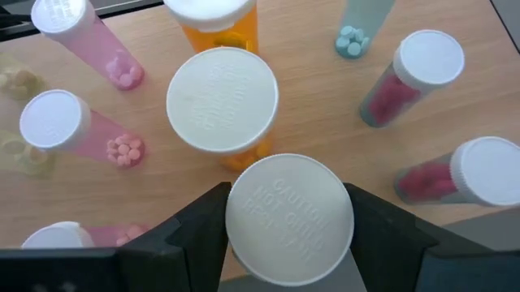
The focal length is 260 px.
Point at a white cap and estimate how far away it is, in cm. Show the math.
Pixel: (223, 89)
Edges: (166, 100), (277, 100)
Span in pixels = 277 - 166 = 111 px
True span: about 4.3 cm
Depth = focal length * true span / span in pixels = 260 * 4.3 / 111 = 10.1 cm
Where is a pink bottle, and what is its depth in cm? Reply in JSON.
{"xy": [66, 19], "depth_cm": 12.4}
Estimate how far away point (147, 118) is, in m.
0.176
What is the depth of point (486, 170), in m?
0.100
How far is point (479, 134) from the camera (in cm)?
16.6
